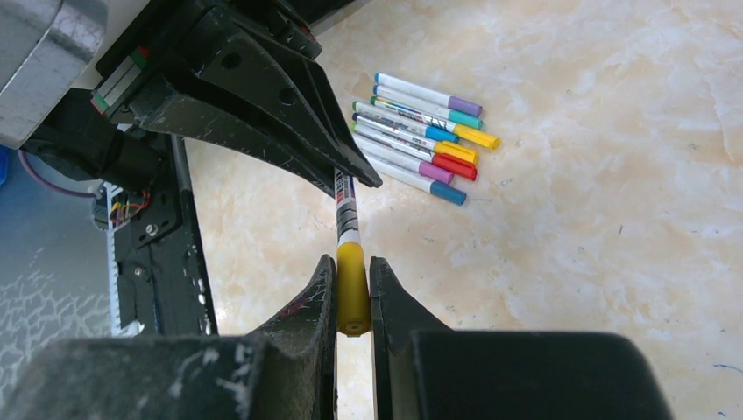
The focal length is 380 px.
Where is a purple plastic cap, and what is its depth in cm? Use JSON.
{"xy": [463, 105], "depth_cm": 34.9}
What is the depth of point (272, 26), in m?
0.171
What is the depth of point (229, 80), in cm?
13.9
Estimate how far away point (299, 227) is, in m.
0.384
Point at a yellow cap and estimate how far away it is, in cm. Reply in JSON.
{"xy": [447, 148], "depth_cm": 34.0}
